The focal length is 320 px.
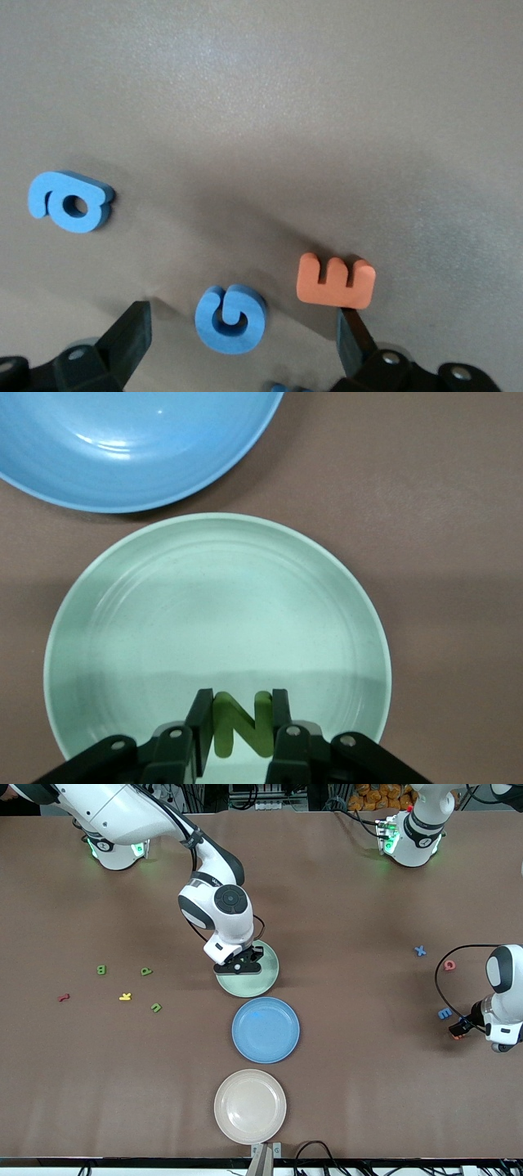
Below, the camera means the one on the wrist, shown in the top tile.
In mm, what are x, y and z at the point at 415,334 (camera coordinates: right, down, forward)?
(70, 62, 144)

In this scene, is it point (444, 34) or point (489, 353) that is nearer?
point (444, 34)

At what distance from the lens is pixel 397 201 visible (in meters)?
0.134

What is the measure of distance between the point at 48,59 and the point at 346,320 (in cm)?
16.7

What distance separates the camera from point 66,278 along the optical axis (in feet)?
0.494

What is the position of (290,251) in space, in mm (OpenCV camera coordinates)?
(12, 23, 141)

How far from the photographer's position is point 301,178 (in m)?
0.135

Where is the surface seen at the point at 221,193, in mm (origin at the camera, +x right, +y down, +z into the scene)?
(-18, -2, 138)

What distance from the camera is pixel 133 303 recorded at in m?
0.144

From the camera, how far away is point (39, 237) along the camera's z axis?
0.484 feet

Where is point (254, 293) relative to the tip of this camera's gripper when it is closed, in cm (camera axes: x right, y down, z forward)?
(0.6, -2.0, -2.0)

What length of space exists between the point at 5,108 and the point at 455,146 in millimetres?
192

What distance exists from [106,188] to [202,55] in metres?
0.070

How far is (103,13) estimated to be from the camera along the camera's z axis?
128 millimetres

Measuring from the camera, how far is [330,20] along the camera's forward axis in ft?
0.403

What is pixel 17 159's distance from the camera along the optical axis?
0.141 metres

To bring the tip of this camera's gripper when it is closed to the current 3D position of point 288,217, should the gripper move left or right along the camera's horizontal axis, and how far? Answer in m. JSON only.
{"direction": "right", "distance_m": 0.021}

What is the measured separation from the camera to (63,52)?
5.17 inches

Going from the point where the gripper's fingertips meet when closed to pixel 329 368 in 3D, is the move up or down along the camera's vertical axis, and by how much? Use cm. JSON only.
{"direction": "down", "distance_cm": 1.8}

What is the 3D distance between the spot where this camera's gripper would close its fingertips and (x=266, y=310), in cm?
2.3

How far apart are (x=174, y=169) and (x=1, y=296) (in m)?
0.110

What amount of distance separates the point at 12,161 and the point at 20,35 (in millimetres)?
54

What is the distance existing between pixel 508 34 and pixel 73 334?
231 mm
